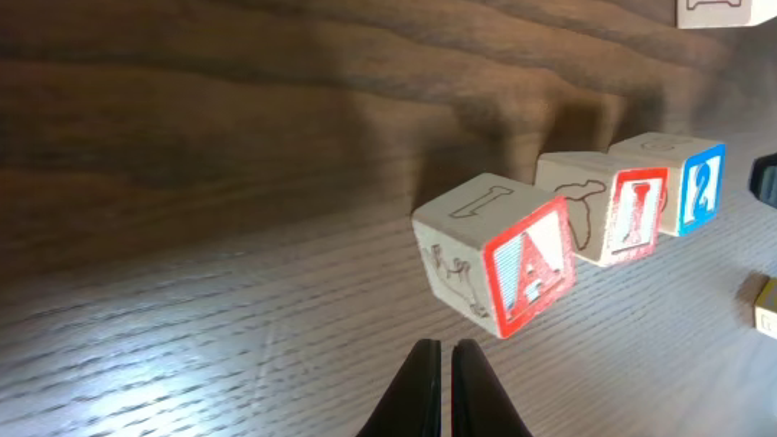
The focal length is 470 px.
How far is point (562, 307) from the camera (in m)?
0.186
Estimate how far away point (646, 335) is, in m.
0.236
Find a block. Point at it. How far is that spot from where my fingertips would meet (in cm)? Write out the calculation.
Where the fingertips would meet: at (438, 362), depth: about 9.5 cm
Block: at (492, 231), depth: about 11.1 cm
Forward = object depth - fingertip depth = 11.1 - 9.5 = 1.6 cm
Right of the fingertips: about 1.2 cm
Down from the fingertips: about -2.5 cm
Straight-line distance = sqrt(forward^2 + right^2 + down^2) = sqrt(1.6^2 + 1.2^2 + (-2.5)^2) = 3.2 cm
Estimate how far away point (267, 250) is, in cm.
10.8
